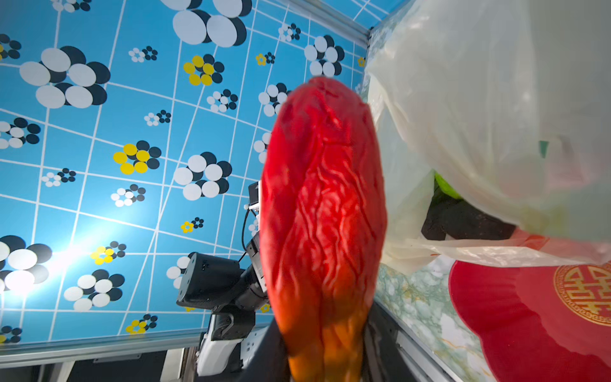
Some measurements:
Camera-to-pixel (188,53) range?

Looks like 57.7 cm.

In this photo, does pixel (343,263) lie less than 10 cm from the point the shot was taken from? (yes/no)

yes

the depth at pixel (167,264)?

I'd estimate 63.2 cm.

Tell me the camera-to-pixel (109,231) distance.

That's 57.2 cm.

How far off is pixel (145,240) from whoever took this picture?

Close to 60.4 cm.

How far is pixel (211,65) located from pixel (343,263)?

That's roughly 71.1 cm.

